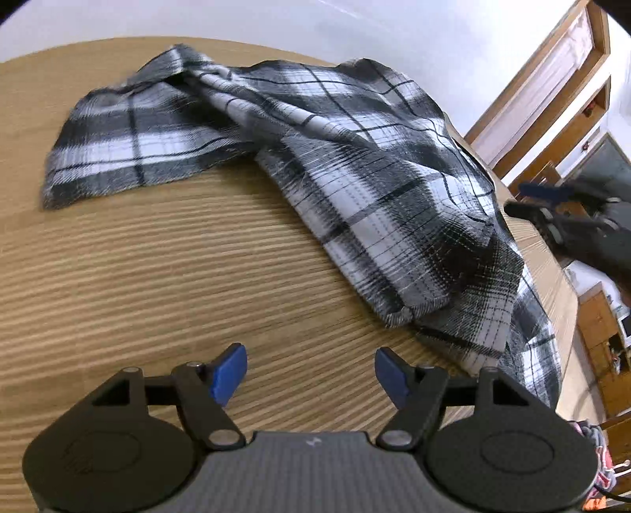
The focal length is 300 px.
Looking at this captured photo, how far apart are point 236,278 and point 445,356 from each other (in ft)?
0.549

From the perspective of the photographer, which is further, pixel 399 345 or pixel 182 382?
pixel 399 345

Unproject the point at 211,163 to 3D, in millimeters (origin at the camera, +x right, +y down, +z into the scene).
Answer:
(-85, -92, 218)

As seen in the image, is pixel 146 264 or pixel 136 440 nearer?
pixel 136 440

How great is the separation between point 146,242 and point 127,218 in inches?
0.99

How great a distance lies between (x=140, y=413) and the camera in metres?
0.060

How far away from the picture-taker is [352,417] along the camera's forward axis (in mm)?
162

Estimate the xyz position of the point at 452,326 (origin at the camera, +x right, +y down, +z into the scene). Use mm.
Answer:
(102, 38, 207)

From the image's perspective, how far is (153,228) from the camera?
17.1cm

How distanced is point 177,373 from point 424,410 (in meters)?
0.077

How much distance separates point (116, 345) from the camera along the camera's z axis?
0.416ft

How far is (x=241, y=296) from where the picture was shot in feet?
0.578

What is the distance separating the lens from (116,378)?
7.6 centimetres

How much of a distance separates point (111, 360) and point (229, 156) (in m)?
0.181

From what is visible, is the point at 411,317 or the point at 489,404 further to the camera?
the point at 411,317

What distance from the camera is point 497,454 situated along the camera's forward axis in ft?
0.154

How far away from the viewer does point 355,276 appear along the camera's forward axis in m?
0.220

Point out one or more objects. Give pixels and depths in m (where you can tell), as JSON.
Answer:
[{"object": "wooden table", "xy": [157, 276], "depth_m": 0.157}, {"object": "white wall", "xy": [355, 31]}, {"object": "black-and-white plaid shirt", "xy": [355, 169], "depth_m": 0.226}]
